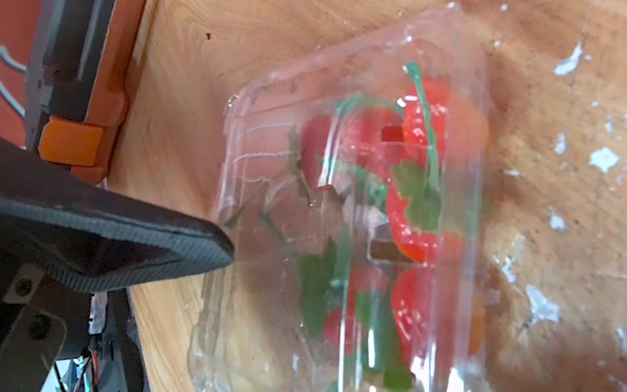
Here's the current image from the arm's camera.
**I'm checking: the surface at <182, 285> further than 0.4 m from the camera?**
No

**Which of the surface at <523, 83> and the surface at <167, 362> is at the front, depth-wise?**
The surface at <523, 83>

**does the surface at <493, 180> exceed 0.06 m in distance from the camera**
Yes

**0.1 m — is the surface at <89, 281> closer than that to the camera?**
No

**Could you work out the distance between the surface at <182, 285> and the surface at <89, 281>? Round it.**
0.12 m

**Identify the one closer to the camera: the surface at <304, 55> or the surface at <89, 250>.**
The surface at <89, 250>

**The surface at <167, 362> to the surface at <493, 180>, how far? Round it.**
0.23 m

